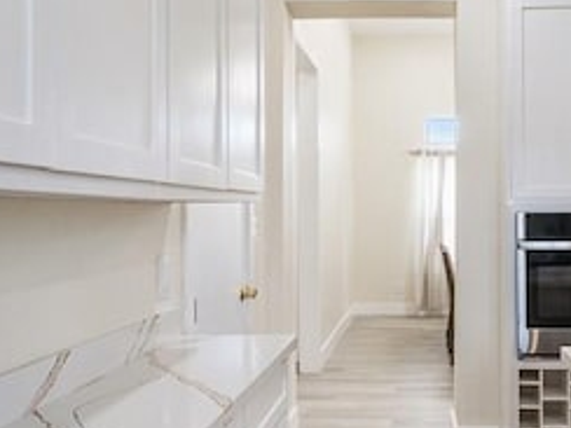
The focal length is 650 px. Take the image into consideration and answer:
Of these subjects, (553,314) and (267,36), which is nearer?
(553,314)

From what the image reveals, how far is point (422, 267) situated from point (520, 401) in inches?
160

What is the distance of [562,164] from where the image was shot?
296 centimetres

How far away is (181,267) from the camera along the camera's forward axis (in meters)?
2.29

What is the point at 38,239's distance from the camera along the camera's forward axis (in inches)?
60.6

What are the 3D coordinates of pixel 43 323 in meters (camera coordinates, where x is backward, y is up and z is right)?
(-1.55, -0.24, -0.51)

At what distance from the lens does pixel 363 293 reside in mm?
7330

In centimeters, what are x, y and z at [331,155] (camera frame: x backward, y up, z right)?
(-609, 55, 46)

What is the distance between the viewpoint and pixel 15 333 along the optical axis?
1.45m

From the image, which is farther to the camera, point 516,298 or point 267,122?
point 267,122

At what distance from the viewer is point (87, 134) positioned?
117 cm

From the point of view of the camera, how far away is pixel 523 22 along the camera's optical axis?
2986 mm

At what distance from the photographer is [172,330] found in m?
2.20

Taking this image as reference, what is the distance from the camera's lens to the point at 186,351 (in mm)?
2065

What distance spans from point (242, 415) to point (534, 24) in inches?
92.0

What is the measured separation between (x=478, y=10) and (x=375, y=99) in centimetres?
397

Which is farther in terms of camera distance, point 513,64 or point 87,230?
point 513,64

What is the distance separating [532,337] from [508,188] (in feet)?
2.39

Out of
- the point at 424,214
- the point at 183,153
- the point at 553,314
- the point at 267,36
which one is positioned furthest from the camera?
the point at 424,214

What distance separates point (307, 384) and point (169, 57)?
3621 millimetres

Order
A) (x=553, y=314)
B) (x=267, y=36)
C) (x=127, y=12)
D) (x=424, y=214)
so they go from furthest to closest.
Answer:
(x=424, y=214)
(x=267, y=36)
(x=553, y=314)
(x=127, y=12)

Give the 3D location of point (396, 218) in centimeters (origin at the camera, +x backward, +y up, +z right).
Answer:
(-729, -5, 130)

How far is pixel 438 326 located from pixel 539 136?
12.8 ft
